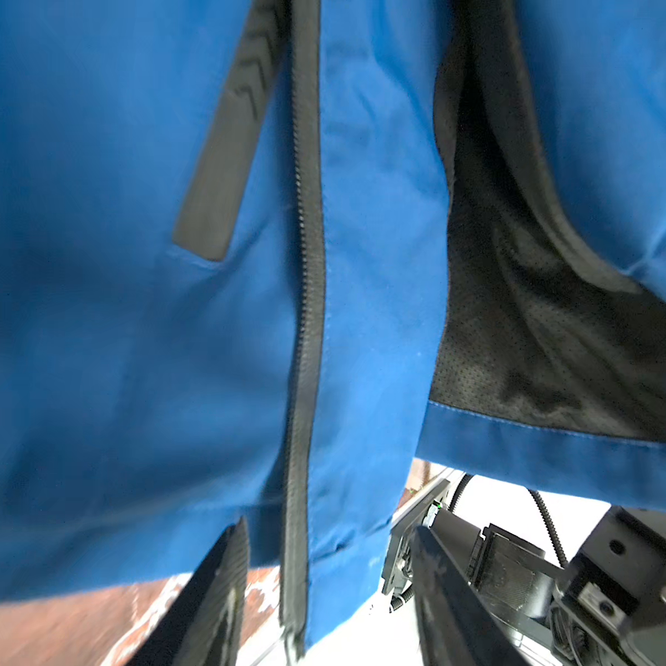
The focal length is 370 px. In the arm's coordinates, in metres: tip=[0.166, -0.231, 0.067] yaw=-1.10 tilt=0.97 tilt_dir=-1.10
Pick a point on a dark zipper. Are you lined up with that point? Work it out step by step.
Dark zipper: pixel (311, 160)
Where the gripper would land, going straight down: (234, 486)
Gap right in the picture: about 0.035 m
Gap up in the picture: about 0.081 m
Picture right, in the arm's axes = (cos(yaw), sin(yaw)) = (cos(-1.10), sin(-1.10)) = (0.454, -0.891)
Picture up, in the arm's axes = (-sin(yaw), cos(yaw)) = (0.891, 0.454)
Move = gap right * picture right + gap up * picture up = 0.035 * (0.454, -0.891) + 0.081 * (0.891, 0.454) = (0.088, 0.006) m
Target = tip + move = (0.166, -0.231) + (0.088, 0.006) = (0.254, -0.225) m
Distance to move = sqrt(0.088^2 + 0.006^2) = 0.088 m
Lined up (within 0.02 m)? 0.088 >= 0.02, so no
